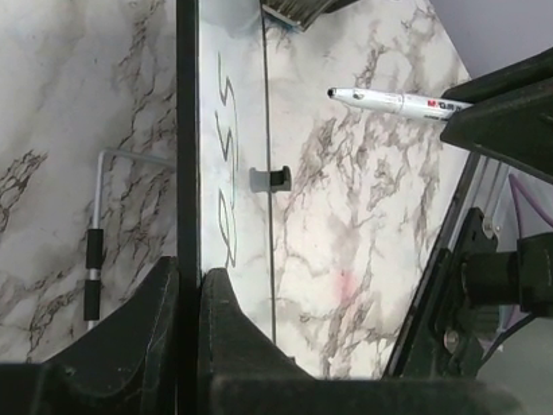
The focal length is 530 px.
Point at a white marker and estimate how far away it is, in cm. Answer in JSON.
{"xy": [417, 107], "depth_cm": 21.5}
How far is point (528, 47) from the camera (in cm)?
70.9
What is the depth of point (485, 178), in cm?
71.9
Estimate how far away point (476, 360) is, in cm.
63.7
